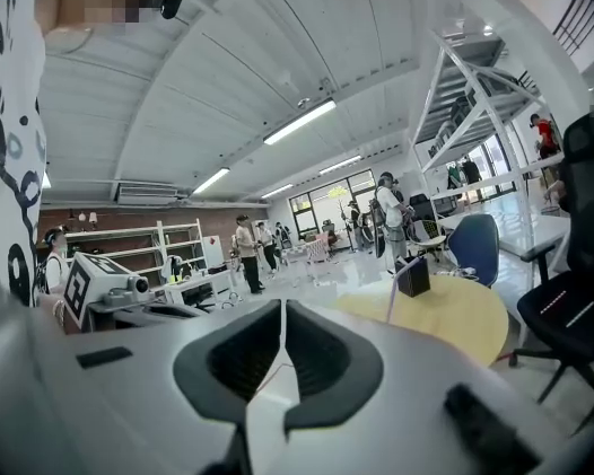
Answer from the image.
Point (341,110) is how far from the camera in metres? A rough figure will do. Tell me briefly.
About 2.5 m from the camera.
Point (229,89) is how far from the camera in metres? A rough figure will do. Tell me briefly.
About 1.5 m from the camera.
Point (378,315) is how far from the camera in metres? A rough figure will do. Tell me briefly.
About 0.5 m from the camera.
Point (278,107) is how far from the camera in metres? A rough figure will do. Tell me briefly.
About 2.1 m from the camera.
